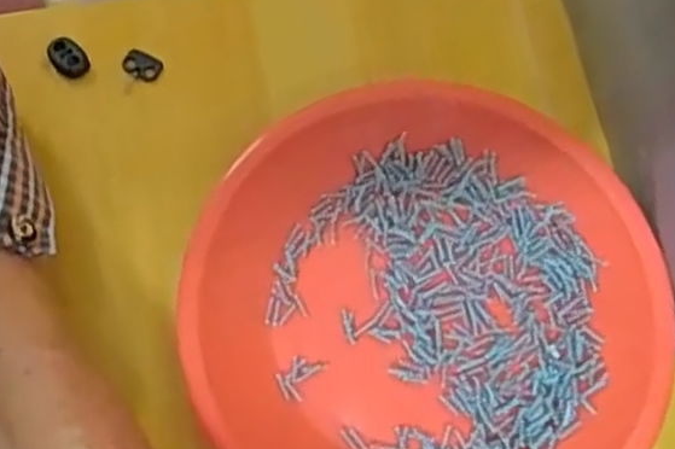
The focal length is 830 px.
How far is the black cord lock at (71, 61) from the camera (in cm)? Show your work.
Edges: (54, 38), (83, 78)
Physical size ≈ 2.3 cm
Size in the image = √((83 − 54)² + (78 − 38)²) = 49 px
Depth = focal length × physical size ÷ size in the image = 830 × 2.3 ÷ 49 = 39.0 cm
